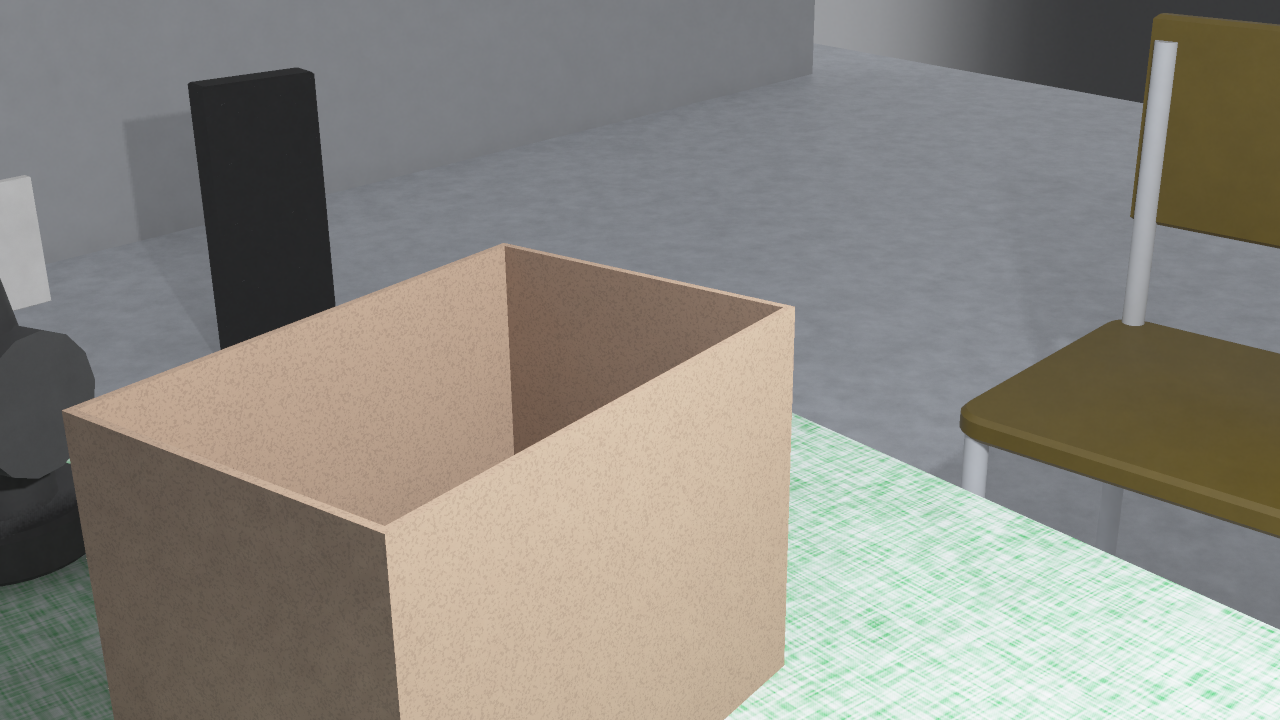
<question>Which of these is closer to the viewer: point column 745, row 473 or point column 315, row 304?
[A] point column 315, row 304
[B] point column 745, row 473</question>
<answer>[B] point column 745, row 473</answer>
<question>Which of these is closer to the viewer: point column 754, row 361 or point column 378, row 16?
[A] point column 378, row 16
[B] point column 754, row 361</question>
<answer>[B] point column 754, row 361</answer>
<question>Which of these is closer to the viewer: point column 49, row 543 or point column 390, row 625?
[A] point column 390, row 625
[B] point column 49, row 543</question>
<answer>[A] point column 390, row 625</answer>
